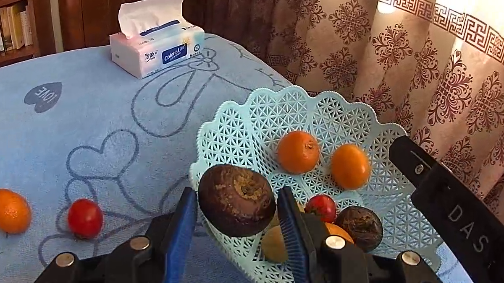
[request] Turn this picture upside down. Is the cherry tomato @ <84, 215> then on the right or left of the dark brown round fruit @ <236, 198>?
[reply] right
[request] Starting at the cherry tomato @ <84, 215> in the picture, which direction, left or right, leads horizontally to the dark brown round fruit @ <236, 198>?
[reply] right
